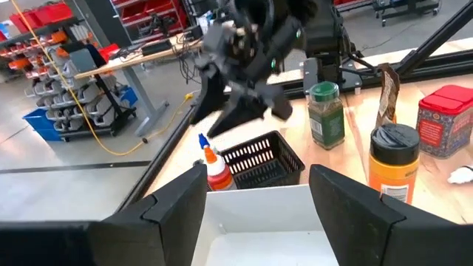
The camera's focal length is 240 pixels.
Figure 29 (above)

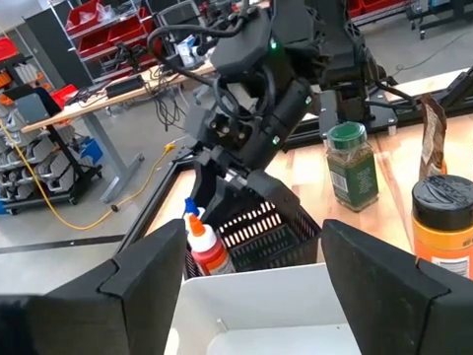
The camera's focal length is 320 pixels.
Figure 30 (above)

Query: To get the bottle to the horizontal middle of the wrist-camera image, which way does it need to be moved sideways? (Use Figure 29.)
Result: left
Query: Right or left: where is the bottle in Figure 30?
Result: right
